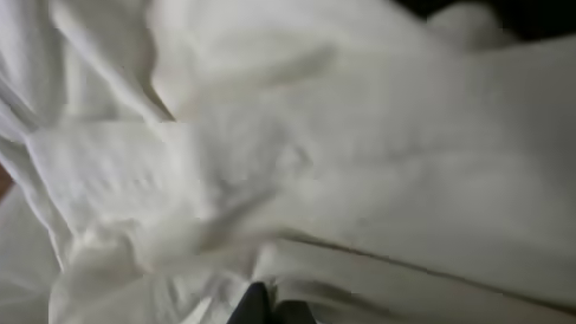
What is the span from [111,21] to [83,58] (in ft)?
0.052

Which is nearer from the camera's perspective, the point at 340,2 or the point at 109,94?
the point at 340,2

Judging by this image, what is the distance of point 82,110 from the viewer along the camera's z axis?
133 mm

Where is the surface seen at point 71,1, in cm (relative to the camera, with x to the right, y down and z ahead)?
(-7.0, -5.2, 12.1)

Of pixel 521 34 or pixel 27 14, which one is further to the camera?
pixel 27 14

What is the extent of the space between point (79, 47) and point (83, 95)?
1.6 centimetres

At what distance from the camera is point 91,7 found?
0.398 ft

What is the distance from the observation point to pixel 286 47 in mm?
113

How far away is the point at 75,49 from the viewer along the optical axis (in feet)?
0.410

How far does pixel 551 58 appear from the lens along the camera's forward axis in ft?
0.327

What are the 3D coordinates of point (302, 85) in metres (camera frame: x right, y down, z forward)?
(0.004, -0.023, 0.114)

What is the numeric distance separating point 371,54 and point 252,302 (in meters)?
0.073

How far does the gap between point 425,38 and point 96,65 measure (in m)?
0.102

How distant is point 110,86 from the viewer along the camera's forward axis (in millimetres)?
127

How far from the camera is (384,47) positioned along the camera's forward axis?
0.108 metres

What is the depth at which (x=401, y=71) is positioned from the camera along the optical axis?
108mm

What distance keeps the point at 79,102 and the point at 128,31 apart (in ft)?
0.103

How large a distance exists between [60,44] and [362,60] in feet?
0.324

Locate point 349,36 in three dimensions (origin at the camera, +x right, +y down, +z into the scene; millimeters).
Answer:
(17, -35, 108)

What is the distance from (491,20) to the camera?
10.1cm
